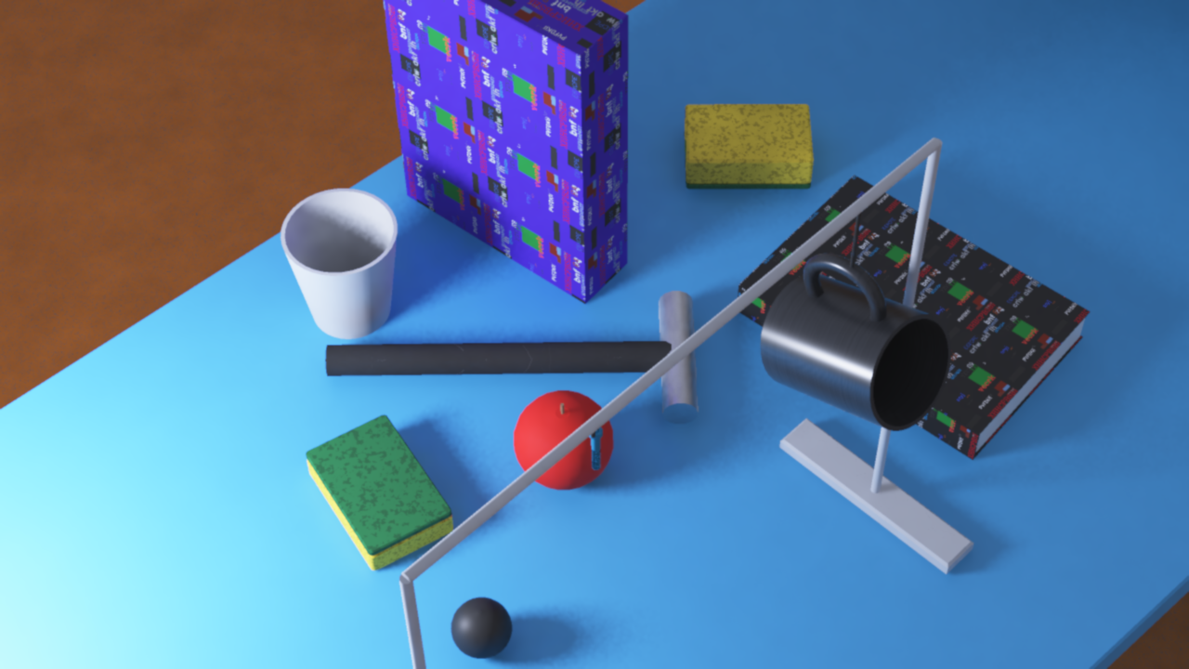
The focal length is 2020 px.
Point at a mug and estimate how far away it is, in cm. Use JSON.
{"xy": [848, 342], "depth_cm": 122.6}
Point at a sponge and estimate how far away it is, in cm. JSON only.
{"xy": [748, 146], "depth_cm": 167.7}
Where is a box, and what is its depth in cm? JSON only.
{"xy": [519, 127], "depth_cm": 151.4}
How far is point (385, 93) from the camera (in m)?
2.65
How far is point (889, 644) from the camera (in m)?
1.42
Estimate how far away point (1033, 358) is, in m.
1.54
